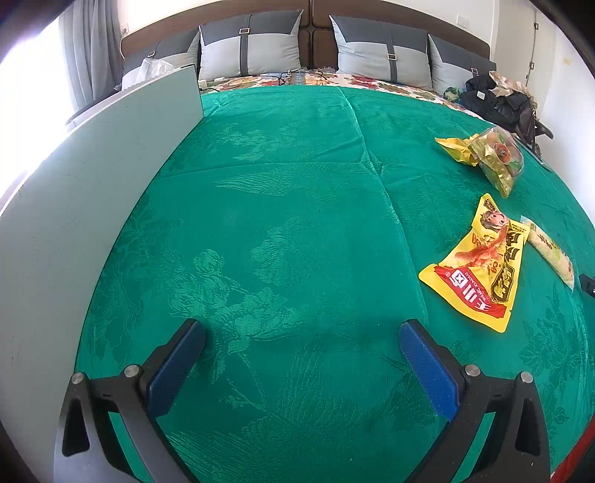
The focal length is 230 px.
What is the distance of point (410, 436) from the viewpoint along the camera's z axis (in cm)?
7.5

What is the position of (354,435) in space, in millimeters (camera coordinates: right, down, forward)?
(25, 83, 79)

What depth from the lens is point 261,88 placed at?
407mm

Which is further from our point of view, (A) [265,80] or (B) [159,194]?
(A) [265,80]

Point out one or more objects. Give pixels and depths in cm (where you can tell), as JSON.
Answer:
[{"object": "yellow-and-red snack pouch", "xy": [480, 268], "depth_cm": 11.8}, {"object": "pale cracker packet", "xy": [550, 253]}]

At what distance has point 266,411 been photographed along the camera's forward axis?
88mm

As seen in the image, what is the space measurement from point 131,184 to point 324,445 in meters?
0.247

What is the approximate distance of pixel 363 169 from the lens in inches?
7.81

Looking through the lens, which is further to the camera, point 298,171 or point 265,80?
point 265,80

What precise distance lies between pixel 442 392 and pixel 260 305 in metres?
0.098

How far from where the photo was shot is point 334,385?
9.5cm

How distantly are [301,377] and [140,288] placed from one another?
117mm

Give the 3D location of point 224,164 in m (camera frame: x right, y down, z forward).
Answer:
(-0.076, -0.091, 0.207)

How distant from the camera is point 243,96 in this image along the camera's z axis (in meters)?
0.375

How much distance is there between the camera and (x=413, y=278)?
0.129 metres

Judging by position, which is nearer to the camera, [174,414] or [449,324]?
[174,414]

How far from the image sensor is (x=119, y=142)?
0.450 ft

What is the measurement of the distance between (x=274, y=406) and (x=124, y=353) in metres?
0.096
